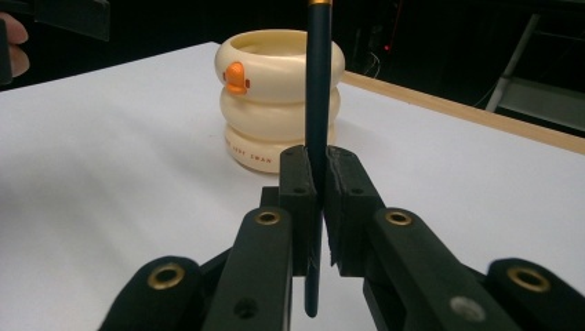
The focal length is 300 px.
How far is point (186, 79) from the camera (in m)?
0.432
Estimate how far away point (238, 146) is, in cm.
24.9
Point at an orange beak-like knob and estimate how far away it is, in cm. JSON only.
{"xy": [235, 75], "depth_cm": 20.6}
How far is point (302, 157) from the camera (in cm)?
9.0
